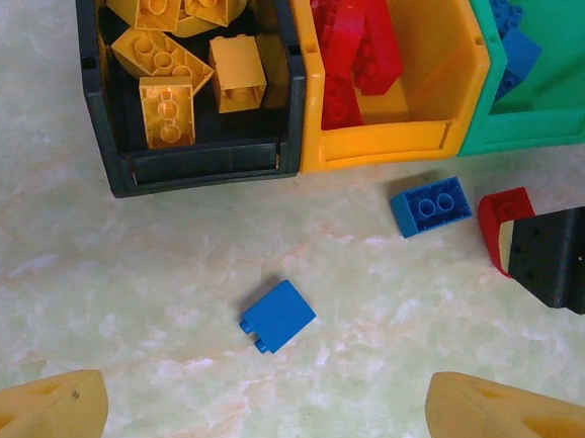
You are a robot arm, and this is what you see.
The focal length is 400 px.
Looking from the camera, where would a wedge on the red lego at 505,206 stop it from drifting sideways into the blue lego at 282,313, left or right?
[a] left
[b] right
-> a
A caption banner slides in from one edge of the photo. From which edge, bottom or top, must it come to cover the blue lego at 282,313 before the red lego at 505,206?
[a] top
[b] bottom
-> b
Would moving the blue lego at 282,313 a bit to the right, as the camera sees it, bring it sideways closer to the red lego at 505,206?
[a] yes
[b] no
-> a
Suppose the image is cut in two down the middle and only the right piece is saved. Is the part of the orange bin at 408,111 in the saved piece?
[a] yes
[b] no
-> a
